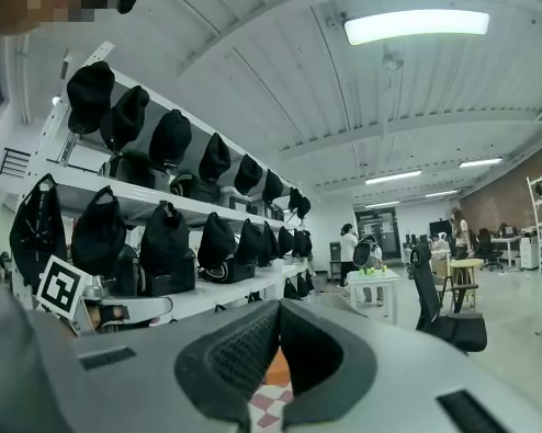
Q: Compute the depth of the point at column 406, row 296 in camera coordinates.
A: 2.52 metres
Q: closest to cam between the point at column 219, row 87 and the point at column 409, row 186?
A: the point at column 219, row 87
Q: Find the depth of the point at column 383, row 95.
A: 1.44 metres
Q: which of the point at column 340, row 187 and the point at column 234, row 169 does the camera see from farther away
A: the point at column 340, row 187
Q: does the point at column 148, row 230 sit further than 0.24 metres away from the lens
A: yes
